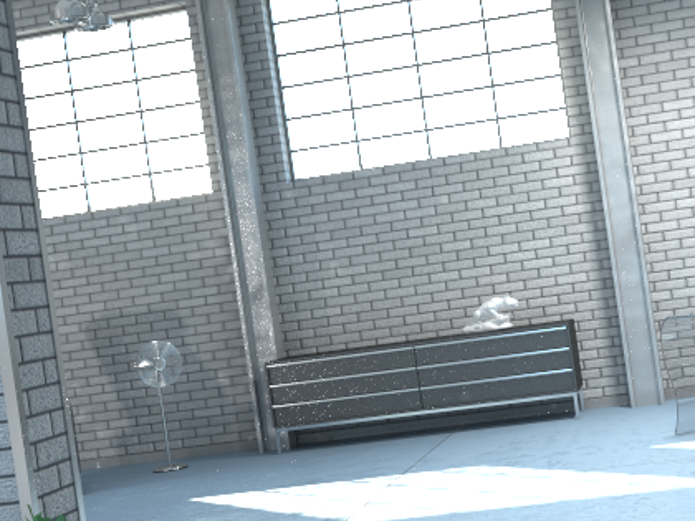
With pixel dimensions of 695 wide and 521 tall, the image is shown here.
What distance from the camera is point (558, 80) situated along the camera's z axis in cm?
1098

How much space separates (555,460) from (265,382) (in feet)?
10.9

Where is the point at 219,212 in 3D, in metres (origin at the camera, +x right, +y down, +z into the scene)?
(-0.99, -0.37, 11.42)

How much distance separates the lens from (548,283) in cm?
1083

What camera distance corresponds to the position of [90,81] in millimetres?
11858

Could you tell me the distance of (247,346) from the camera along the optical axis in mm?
11073

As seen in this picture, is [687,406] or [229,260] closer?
[687,406]

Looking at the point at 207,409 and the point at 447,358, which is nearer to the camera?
the point at 447,358

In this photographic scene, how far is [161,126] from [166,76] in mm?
393

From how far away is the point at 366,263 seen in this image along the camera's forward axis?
11.2 m

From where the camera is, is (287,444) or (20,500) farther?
(287,444)

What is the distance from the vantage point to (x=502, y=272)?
10915 millimetres

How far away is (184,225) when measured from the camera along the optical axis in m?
11.5

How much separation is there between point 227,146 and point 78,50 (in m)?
1.64

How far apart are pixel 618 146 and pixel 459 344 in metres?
1.83

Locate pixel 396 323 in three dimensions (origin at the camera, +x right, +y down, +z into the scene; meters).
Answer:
(0.37, 0.48, 11.11)

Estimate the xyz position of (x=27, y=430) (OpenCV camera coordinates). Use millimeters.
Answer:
(-843, 451, 3920)

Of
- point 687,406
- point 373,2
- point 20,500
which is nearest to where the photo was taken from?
point 20,500

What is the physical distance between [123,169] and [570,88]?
11.9ft

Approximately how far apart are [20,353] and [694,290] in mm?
7446

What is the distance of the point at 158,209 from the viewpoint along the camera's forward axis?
11533 millimetres

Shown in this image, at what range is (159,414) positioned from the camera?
37.9ft

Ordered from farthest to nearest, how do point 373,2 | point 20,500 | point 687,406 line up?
point 373,2 → point 687,406 → point 20,500
